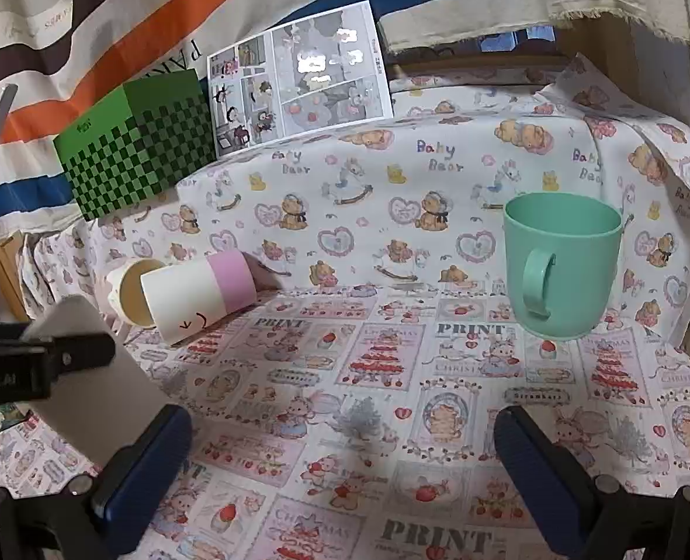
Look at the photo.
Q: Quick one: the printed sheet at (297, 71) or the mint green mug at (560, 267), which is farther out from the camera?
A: The printed sheet.
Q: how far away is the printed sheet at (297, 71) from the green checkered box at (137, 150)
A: About 20.0 cm.
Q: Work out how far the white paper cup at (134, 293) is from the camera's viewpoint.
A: About 35.6 cm.
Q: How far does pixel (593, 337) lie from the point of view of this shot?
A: About 22.0 cm.
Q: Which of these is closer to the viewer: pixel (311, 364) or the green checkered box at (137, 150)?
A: Pixel (311, 364).
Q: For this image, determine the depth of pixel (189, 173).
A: About 37.6 cm.
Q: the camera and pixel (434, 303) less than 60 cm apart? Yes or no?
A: Yes.
